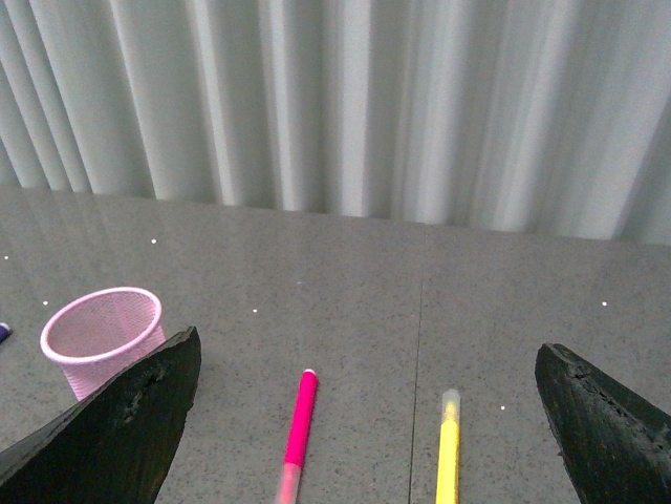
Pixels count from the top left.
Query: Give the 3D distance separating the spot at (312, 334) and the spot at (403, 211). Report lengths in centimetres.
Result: 34.3 centimetres
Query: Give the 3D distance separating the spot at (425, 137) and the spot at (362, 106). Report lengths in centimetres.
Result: 10.8 centimetres
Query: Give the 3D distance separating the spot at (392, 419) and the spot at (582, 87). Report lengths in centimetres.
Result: 51.7 centimetres
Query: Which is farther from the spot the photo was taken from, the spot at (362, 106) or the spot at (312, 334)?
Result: the spot at (362, 106)
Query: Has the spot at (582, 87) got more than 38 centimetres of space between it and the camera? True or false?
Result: true
